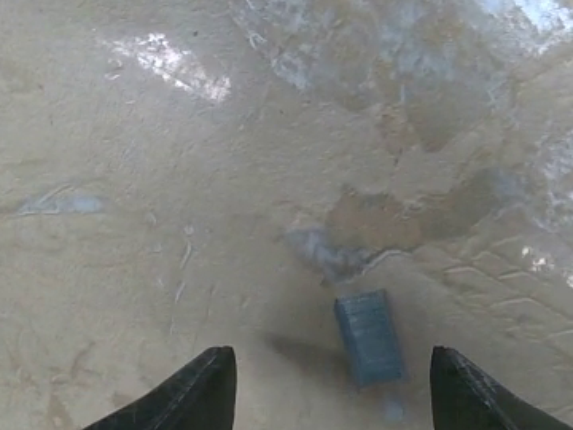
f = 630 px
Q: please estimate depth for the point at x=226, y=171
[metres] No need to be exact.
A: The camera is 0.15 metres from the point at x=226, y=171.
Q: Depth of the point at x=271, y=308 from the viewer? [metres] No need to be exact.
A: Estimated at 0.16 metres.
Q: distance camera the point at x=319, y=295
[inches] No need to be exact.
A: Somewhere near 6 inches.
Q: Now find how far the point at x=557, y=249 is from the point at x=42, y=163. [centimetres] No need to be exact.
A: About 13 centimetres.
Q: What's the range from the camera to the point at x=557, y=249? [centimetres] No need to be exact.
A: Estimated at 14 centimetres.
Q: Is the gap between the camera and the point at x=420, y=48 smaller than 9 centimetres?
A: Nope
